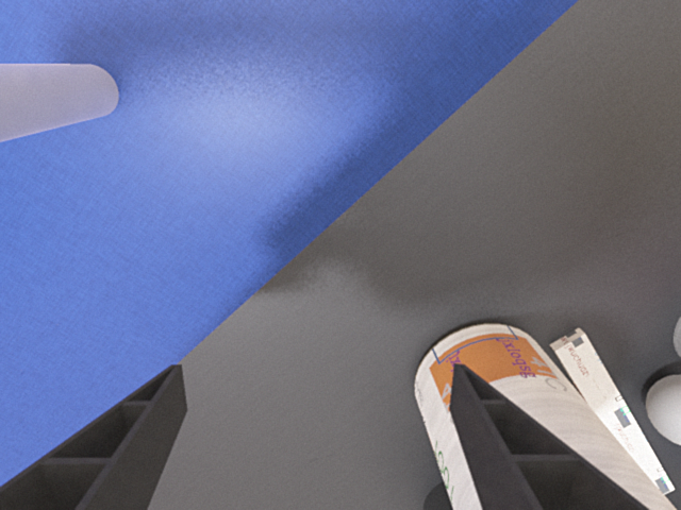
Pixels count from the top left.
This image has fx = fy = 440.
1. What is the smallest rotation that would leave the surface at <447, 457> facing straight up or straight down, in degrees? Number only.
90
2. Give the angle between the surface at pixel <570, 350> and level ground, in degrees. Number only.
1
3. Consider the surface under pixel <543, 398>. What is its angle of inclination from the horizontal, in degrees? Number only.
90
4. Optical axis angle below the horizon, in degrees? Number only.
66
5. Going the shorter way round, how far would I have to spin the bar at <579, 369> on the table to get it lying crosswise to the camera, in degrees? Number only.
54
